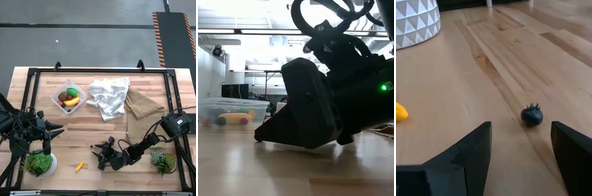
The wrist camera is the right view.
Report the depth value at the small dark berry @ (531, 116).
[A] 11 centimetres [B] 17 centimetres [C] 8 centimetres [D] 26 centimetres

[A]

